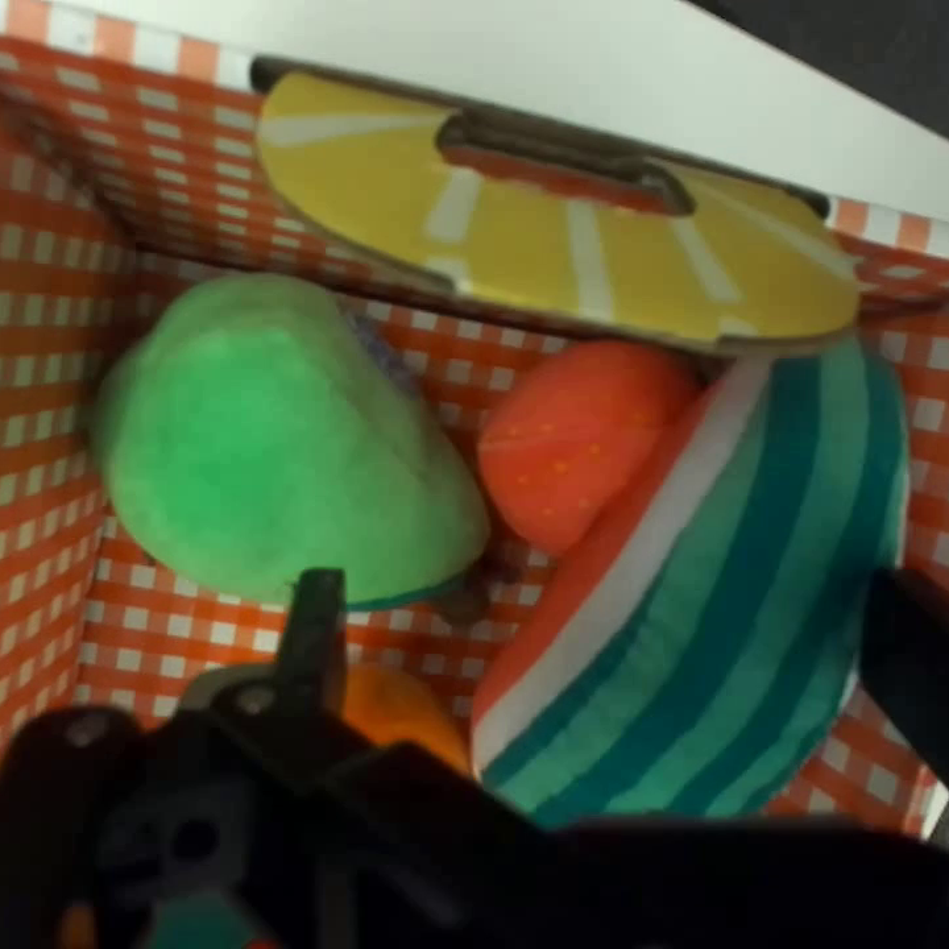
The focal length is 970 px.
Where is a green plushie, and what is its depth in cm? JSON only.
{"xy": [278, 459], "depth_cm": 17.0}
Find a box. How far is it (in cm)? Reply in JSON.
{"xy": [49, 186], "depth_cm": 16.4}
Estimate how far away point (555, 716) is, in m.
0.175
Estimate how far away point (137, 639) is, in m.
0.239
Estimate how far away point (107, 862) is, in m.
0.097
